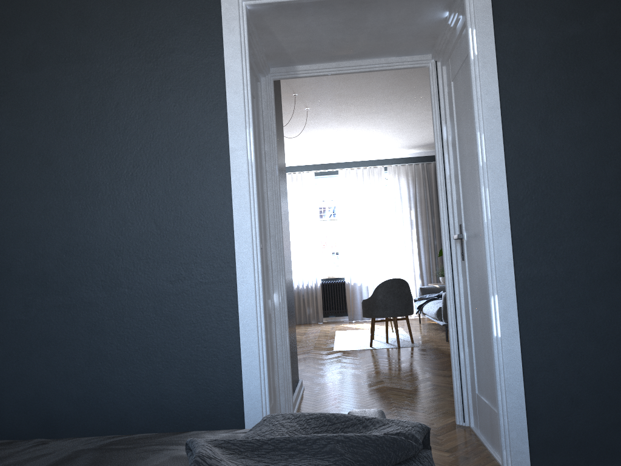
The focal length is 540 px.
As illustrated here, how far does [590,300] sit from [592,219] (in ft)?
1.11

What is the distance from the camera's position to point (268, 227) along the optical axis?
3.22 m

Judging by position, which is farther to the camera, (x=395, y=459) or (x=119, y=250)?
(x=119, y=250)

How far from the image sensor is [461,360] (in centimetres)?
316

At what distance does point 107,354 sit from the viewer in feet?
7.79

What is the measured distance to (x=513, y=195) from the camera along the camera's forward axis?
7.54 ft

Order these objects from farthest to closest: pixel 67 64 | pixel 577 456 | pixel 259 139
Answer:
pixel 259 139
pixel 67 64
pixel 577 456

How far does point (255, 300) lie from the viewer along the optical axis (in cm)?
232

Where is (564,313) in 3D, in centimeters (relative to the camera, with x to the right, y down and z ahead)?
(107, 30, 226)

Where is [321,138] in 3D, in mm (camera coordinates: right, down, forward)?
(174, -1605, 8337)

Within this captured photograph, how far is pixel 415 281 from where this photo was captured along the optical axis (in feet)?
31.7

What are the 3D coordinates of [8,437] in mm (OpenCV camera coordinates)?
(-1336, 868, 2381)

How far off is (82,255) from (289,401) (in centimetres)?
152

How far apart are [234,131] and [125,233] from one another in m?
0.66

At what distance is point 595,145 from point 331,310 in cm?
774

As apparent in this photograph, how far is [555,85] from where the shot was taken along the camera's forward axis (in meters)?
2.31

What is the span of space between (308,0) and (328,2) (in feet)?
0.61

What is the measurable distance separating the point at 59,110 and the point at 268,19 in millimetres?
1093

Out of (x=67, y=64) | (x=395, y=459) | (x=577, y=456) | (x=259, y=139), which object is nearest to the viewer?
(x=395, y=459)

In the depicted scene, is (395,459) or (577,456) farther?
(577,456)

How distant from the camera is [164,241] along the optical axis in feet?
7.82

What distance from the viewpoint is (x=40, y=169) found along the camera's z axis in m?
2.43

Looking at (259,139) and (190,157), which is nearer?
(190,157)
